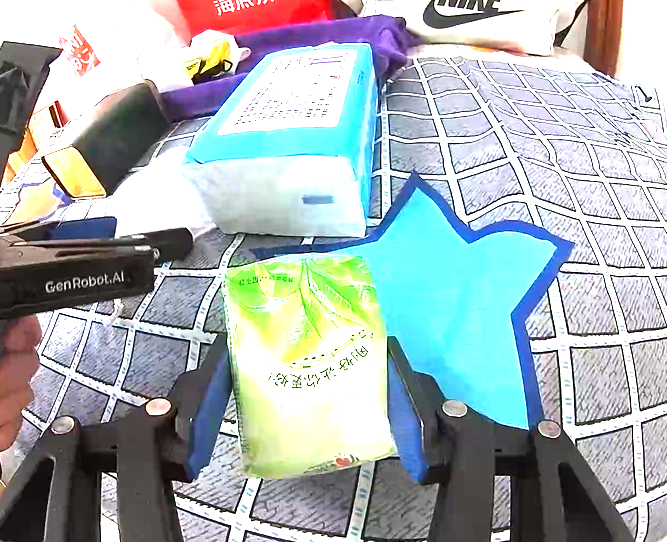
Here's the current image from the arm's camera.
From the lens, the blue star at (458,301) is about 13.9 centimeters away.
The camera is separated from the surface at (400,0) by 32.3 centimeters.
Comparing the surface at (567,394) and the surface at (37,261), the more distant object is the surface at (567,394).
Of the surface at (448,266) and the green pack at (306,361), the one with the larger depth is the surface at (448,266).
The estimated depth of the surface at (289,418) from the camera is 9.3 centimeters.
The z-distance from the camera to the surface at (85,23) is 28.7 centimeters.
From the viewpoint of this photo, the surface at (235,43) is 38.6 centimeters away.
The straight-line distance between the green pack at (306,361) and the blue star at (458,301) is 7.4 centimeters.
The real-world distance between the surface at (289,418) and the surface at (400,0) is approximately 46.6 centimeters.
